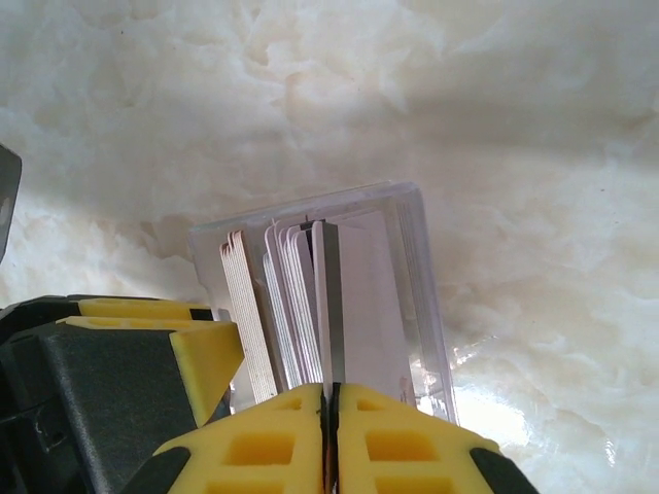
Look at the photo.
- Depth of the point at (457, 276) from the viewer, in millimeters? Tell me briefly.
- From the lens, the point at (457, 276) is about 173 mm away.
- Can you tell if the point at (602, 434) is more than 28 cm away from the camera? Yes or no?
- No.
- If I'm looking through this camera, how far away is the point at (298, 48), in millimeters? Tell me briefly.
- The point at (298, 48) is at a depth of 180 mm.
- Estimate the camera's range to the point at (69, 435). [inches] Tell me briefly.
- The z-distance from the camera to the point at (69, 435) is 4.8 in.
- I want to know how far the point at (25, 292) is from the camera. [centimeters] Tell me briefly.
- From the viewpoint of this photo, the point at (25, 292) is 29.3 cm away.
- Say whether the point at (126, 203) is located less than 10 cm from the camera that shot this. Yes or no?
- No.
